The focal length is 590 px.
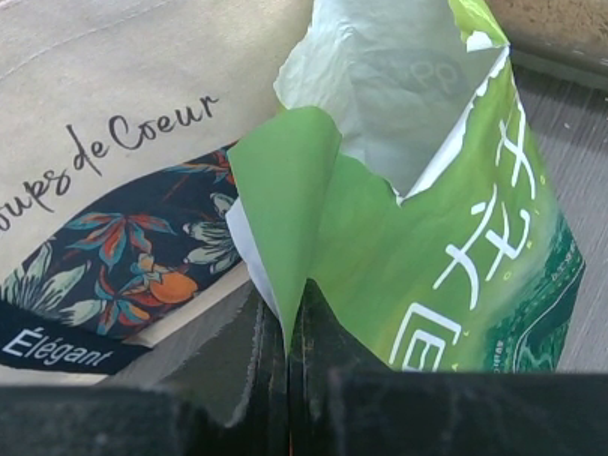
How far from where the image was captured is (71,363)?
372 millimetres

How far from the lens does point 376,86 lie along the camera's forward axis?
200mm

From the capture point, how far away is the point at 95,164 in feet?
0.90

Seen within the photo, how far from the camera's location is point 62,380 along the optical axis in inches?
15.84

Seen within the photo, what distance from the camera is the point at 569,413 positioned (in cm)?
3.4

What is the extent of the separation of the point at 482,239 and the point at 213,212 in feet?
0.54

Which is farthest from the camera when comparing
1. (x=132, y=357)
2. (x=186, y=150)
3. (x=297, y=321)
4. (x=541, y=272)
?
(x=132, y=357)

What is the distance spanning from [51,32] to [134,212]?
0.11 m

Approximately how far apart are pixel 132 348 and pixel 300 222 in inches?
12.41

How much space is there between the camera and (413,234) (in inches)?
6.71

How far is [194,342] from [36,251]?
15.9 centimetres

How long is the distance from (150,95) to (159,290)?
6.08 inches

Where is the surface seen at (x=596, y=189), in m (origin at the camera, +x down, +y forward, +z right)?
(-0.025, 0.377, 0.187)

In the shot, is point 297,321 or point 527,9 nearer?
point 297,321

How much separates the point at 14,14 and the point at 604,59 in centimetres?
29.4

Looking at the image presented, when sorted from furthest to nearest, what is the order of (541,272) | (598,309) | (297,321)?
(598,309), (541,272), (297,321)

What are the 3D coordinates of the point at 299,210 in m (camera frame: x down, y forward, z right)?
(-0.004, 0.120, -0.001)

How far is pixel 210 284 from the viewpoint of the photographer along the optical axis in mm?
379

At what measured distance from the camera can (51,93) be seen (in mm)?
238

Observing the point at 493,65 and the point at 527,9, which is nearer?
the point at 493,65

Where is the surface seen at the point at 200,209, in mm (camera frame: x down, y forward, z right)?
(-10, 314, -55)

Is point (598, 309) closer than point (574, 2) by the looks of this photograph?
No

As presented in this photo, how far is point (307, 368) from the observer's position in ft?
0.28
